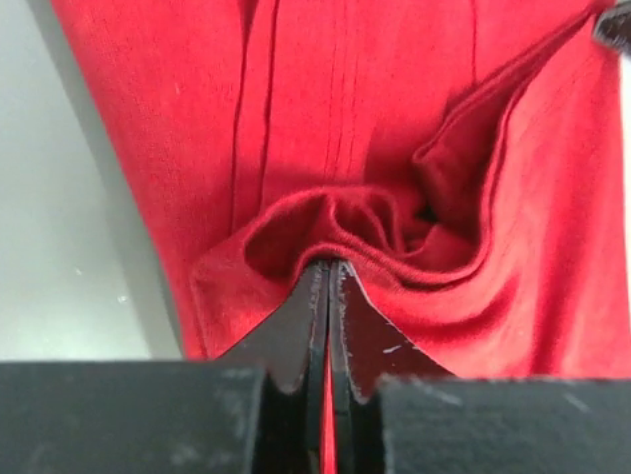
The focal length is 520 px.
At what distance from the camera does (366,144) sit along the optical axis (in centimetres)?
16.6

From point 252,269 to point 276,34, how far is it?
0.066 m

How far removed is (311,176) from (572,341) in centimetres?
16.4

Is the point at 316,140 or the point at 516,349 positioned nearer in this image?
the point at 316,140

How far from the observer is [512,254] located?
21.0 centimetres

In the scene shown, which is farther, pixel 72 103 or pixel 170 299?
pixel 170 299

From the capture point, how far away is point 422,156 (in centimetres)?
18.8

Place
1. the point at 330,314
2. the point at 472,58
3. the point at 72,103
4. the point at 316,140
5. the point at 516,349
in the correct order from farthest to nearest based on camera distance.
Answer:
the point at 516,349
the point at 472,58
the point at 316,140
the point at 72,103
the point at 330,314

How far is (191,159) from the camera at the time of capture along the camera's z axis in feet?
0.470

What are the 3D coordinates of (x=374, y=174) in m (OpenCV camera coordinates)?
(0.020, -0.022, 0.180)

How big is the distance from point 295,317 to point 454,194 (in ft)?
0.372

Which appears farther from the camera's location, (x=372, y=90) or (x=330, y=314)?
(x=372, y=90)

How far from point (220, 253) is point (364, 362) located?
3.01 inches

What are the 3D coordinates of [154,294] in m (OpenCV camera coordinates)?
(-0.049, 0.017, 0.159)

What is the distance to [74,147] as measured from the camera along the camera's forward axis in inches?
5.32

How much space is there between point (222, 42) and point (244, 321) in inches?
3.07

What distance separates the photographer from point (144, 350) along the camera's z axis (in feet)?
0.534

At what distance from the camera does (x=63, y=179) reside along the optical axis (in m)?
0.136

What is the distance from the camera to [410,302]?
0.573 feet

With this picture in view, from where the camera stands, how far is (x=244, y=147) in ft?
0.491

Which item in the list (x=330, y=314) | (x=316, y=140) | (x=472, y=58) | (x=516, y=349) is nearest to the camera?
(x=330, y=314)

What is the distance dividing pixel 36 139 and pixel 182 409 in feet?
0.393

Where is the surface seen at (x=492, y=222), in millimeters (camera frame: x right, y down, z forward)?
(66, -6, 191)
